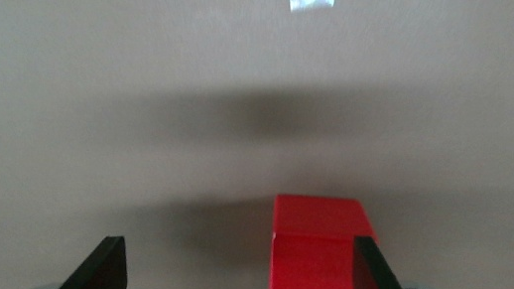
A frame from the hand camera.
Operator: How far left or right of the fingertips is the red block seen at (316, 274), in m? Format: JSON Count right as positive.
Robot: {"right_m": 0.034}
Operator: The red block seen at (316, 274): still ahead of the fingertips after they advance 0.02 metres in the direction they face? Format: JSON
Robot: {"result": false}
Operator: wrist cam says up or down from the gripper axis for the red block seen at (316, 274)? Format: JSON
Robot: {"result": "down"}
